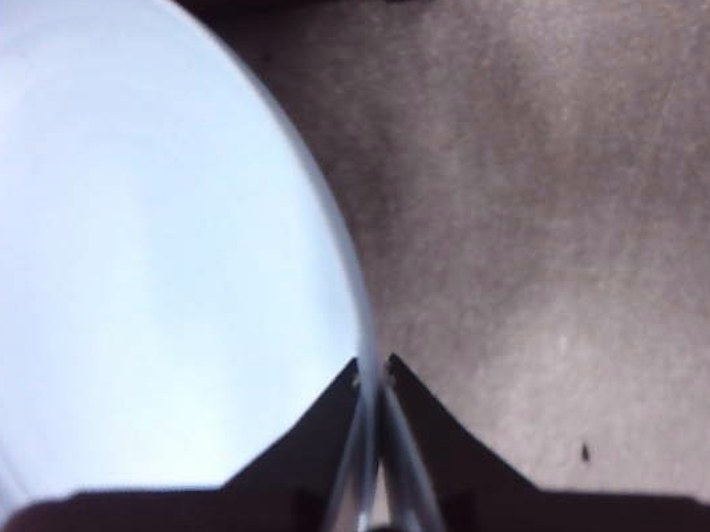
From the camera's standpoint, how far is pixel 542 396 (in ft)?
0.623

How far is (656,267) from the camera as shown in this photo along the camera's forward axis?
0.568 feet

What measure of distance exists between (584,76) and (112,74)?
136mm

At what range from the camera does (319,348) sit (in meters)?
0.157

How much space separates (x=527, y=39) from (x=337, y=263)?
97mm

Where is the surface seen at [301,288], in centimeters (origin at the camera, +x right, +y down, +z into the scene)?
(-1.4, 0.6, 15.7)

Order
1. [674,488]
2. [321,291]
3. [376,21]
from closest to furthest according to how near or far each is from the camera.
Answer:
[321,291], [674,488], [376,21]

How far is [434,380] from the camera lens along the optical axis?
0.669 ft

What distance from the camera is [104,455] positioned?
20.6cm

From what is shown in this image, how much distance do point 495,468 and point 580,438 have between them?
115mm

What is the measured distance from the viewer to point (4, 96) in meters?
0.190

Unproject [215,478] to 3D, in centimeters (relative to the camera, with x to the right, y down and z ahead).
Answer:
(-4.2, 6.4, 18.3)

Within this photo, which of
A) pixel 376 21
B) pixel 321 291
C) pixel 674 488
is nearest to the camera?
pixel 321 291

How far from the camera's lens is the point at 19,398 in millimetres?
221

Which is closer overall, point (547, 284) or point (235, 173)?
point (235, 173)

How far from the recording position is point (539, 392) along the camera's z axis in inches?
7.48

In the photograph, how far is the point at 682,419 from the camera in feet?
0.569

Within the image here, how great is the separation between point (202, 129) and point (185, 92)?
1.0 centimetres

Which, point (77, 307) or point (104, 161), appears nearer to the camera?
point (104, 161)

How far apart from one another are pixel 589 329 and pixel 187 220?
0.125 m

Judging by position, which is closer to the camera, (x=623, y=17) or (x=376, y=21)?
(x=623, y=17)

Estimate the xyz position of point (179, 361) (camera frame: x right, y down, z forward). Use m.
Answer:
(-0.054, 0.030, 0.188)

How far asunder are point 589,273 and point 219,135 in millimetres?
116
